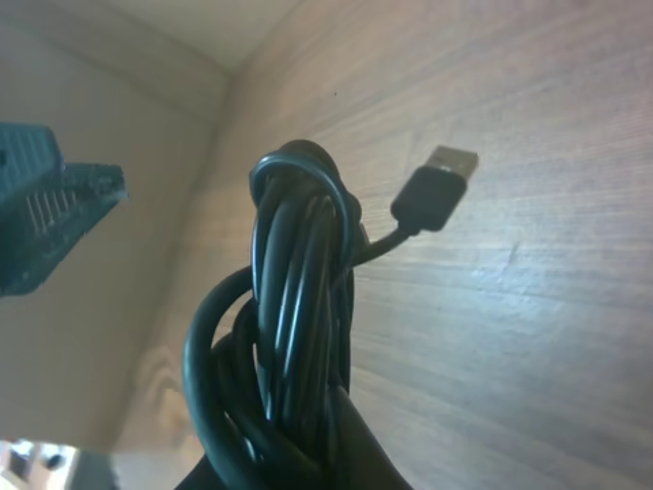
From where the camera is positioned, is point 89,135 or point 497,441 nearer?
point 497,441

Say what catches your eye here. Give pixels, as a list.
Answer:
- USB plug (440,184)

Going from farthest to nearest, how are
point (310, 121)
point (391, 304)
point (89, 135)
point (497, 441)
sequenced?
point (89, 135) → point (310, 121) → point (391, 304) → point (497, 441)

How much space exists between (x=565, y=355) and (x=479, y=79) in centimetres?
18.9

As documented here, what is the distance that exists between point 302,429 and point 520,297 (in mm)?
182

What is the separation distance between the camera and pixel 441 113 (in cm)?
32.5

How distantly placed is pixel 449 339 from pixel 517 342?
0.04m

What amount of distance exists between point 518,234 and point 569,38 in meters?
0.12

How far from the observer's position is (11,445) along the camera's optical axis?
5.650ft

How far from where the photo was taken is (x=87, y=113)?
75.4 cm

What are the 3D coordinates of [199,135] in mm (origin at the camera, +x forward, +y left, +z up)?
(863, 254, 218)

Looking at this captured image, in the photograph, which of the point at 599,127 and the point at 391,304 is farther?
the point at 391,304

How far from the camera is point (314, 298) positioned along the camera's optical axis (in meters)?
0.09

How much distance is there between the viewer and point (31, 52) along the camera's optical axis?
0.71 metres

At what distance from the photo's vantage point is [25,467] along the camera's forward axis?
5.542 feet

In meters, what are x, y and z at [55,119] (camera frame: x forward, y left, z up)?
(0.726, 0.468, 0.217)

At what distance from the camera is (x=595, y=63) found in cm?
23.8

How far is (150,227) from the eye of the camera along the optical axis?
0.81m
